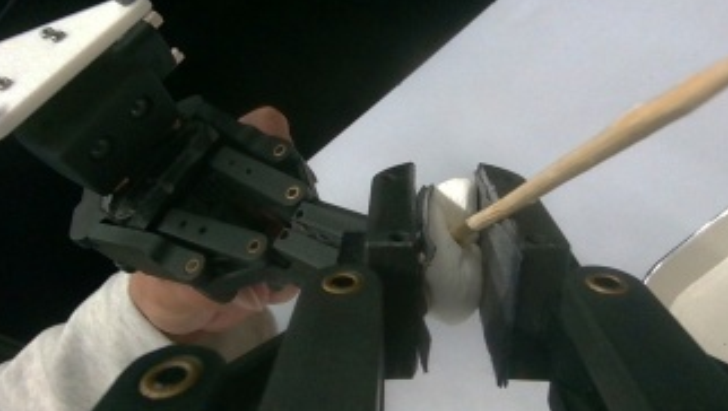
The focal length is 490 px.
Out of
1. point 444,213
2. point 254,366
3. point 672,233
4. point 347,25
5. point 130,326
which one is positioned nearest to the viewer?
point 254,366

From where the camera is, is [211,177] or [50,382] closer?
[211,177]

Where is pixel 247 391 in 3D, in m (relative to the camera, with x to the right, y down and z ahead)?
(-0.015, 0.024, 0.065)

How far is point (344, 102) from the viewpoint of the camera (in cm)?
99.4

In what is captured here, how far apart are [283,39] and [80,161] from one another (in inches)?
31.90

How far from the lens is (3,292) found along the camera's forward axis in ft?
3.652

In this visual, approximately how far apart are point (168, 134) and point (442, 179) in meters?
0.215

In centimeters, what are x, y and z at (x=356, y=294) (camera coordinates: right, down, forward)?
(-0.1, 1.2, 7.0)

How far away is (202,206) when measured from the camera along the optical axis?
190 mm

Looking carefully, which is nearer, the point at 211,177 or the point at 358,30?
the point at 211,177

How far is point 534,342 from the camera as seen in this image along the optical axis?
80 mm

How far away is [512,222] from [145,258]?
0.456ft

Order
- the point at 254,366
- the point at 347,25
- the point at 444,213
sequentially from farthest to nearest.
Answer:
the point at 347,25 → the point at 444,213 → the point at 254,366

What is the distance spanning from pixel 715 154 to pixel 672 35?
0.110 metres

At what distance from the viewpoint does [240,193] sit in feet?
0.615

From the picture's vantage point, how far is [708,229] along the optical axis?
201 millimetres

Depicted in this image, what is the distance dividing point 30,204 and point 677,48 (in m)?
1.129

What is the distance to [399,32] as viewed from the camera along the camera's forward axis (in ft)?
3.072

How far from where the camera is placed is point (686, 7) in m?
0.309

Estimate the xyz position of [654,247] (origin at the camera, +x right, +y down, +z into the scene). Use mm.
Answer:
(141, 20, 230)

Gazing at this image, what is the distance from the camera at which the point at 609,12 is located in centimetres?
35.6

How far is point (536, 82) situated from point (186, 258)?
0.939 ft
